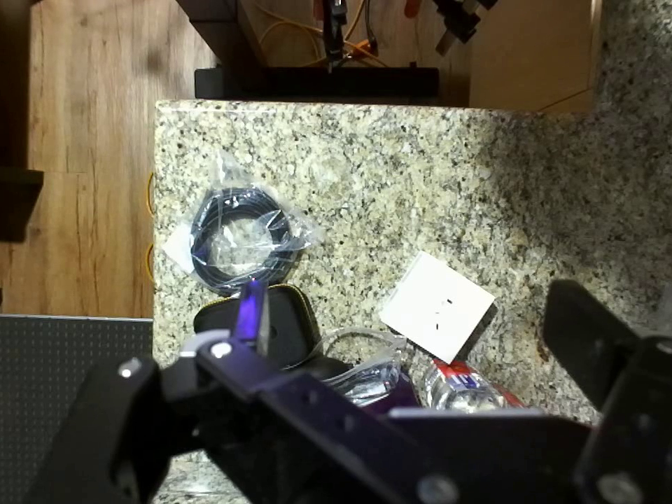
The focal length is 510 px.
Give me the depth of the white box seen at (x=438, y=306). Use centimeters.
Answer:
63
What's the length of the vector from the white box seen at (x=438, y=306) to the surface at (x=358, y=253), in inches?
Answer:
5
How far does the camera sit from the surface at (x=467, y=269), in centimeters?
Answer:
67
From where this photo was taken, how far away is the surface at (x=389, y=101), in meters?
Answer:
1.41
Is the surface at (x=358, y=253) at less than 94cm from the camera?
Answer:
yes
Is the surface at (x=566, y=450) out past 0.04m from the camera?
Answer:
yes
